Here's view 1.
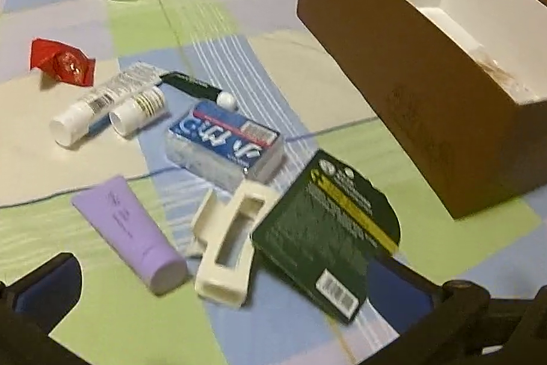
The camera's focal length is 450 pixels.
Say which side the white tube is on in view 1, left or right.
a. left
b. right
a. left
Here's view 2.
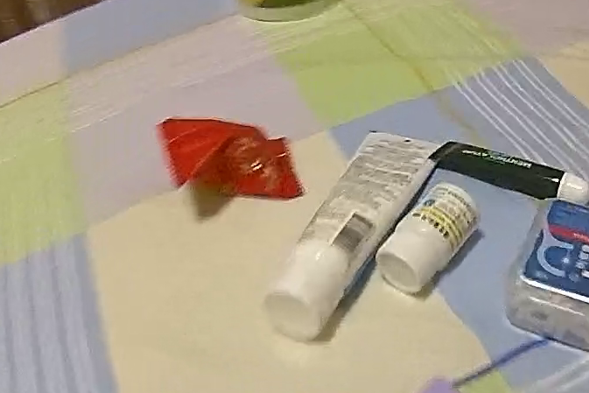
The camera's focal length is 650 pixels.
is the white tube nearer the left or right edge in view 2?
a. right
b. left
a. right
